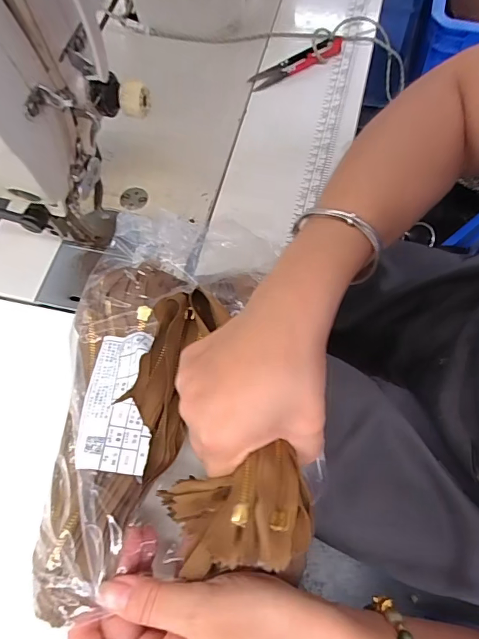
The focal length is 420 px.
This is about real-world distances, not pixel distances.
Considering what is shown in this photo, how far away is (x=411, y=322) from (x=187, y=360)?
343 mm

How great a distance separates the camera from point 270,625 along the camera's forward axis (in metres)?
0.200

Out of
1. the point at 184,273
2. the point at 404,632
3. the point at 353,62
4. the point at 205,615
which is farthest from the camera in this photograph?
the point at 353,62

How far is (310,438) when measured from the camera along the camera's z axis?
245 mm

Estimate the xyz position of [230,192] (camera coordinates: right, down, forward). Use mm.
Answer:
(-5, -114, 396)

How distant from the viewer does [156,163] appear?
0.414m

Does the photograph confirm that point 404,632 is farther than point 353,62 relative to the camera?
No

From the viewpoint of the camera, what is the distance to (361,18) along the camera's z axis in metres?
0.447

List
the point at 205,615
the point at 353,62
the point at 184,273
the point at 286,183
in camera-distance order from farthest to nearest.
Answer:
the point at 353,62
the point at 286,183
the point at 184,273
the point at 205,615

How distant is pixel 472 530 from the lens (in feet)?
1.091

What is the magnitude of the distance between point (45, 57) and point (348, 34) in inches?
13.78

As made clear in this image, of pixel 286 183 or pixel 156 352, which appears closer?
pixel 156 352

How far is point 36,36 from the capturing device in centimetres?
22.6

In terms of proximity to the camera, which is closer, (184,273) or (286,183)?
(184,273)

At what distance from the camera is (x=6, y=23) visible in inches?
8.34

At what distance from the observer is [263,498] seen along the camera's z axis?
216mm

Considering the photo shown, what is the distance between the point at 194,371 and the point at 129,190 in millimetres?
223

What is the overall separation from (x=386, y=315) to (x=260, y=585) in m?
0.368

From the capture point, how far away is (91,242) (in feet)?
1.242

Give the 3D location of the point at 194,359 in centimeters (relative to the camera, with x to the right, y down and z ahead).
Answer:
(-2.5, 2.6, 25.4)

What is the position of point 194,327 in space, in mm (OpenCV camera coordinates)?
(-30, 8, 308)

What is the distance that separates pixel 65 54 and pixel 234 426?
0.223 metres

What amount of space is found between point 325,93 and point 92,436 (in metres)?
0.384
